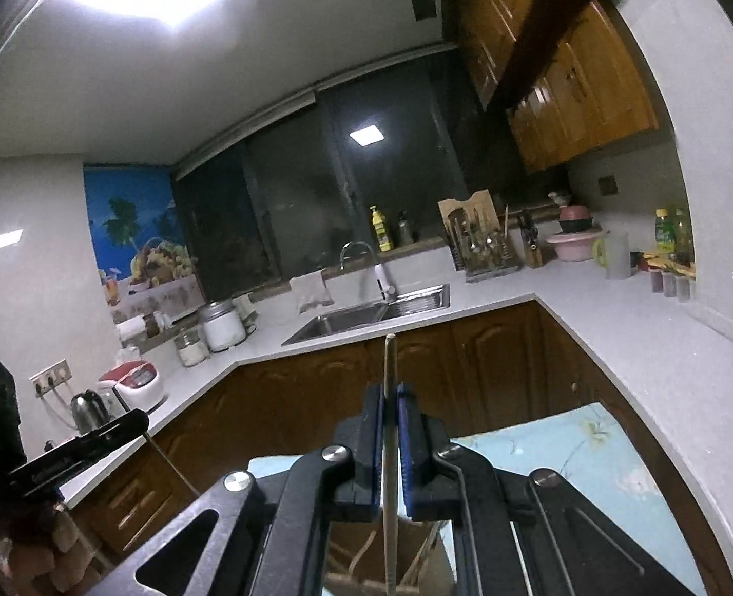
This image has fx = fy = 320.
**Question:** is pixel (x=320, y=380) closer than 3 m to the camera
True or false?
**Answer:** True

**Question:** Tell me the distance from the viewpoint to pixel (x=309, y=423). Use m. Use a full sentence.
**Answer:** The camera sees pixel (x=309, y=423) at a depth of 1.50 m.

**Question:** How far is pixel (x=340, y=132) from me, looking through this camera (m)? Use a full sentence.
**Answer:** The distance between the lens and pixel (x=340, y=132) is 1.83 m.

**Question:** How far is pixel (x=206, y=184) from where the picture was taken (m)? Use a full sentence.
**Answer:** The image puts pixel (x=206, y=184) at a depth of 2.12 m.

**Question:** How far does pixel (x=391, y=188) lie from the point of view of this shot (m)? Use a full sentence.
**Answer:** The camera's distance to pixel (x=391, y=188) comes out to 1.81 m.

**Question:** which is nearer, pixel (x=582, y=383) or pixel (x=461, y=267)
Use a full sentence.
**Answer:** Of pixel (x=582, y=383) and pixel (x=461, y=267), the shallower in depth is pixel (x=582, y=383).

